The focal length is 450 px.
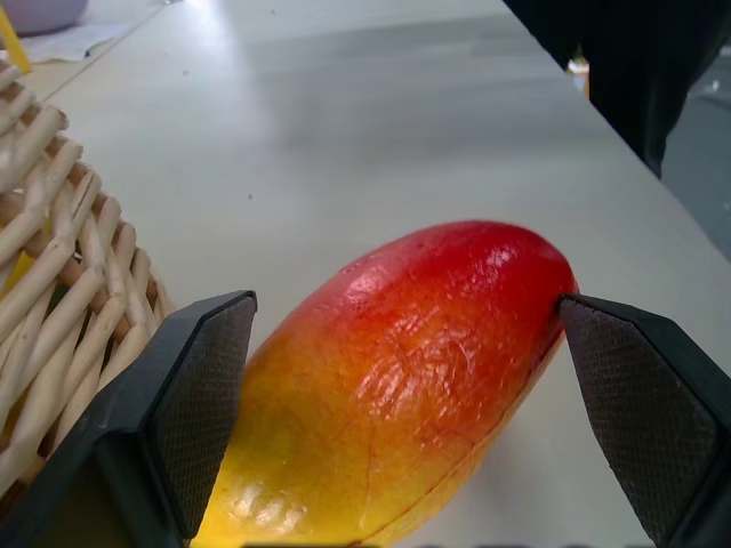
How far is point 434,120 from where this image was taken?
0.863 feet

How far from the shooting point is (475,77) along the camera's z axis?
307mm

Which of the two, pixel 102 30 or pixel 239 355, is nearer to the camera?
pixel 239 355

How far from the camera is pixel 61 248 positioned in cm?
9.2

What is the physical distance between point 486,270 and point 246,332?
53 millimetres

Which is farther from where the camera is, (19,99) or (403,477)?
(19,99)

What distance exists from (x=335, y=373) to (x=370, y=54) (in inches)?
12.99

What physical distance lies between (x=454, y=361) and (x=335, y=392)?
2.3 centimetres

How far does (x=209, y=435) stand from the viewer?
0.076 meters

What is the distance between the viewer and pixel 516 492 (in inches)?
4.29

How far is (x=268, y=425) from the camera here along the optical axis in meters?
0.083

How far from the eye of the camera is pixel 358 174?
22.4 centimetres

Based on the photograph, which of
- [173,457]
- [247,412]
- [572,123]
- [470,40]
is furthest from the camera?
[470,40]

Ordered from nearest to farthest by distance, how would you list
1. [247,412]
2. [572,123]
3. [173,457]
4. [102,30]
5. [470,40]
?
1. [173,457]
2. [247,412]
3. [572,123]
4. [470,40]
5. [102,30]

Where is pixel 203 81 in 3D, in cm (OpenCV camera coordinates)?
(-12.3, -14.7, 33.9)

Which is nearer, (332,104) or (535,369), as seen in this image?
(535,369)

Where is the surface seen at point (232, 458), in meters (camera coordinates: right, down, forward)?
(-0.025, 0.034, 0.083)

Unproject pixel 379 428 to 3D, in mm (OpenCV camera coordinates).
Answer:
(2, 27, 80)

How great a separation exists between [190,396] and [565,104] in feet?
0.912

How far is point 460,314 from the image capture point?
3.56 inches

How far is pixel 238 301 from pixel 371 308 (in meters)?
0.028

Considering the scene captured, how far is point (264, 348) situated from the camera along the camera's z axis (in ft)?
0.322

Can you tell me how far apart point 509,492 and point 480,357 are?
4.4 cm
